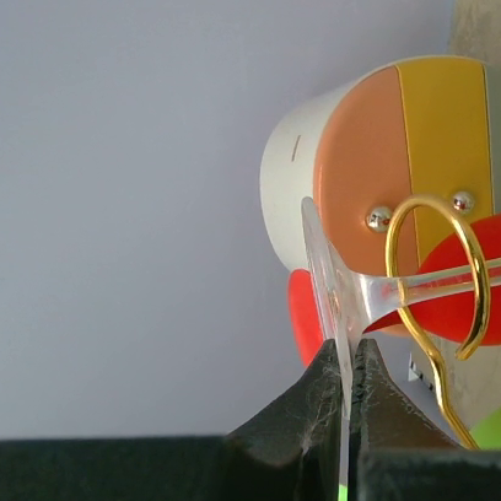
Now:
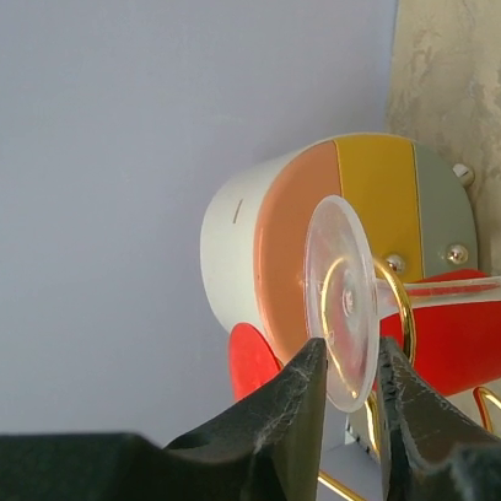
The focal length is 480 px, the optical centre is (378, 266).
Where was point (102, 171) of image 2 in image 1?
[161, 110]
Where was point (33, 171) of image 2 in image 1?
[96, 113]
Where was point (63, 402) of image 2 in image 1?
[143, 336]
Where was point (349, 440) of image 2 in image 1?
[412, 377]
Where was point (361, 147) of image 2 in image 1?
[426, 73]
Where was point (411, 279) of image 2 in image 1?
[479, 218]
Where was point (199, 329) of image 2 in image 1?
[264, 268]
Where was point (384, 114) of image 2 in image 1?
[450, 35]
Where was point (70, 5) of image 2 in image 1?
out of view
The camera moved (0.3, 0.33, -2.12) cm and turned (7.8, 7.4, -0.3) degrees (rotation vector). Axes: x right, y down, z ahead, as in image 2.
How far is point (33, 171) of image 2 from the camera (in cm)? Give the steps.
Match in image 1: (96, 113)
Lens distortion: too large to triangulate
Depth ~ 44.9 cm
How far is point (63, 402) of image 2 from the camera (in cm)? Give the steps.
Match in image 1: (143, 336)
Lens distortion: too large to triangulate
Depth ~ 54.3 cm
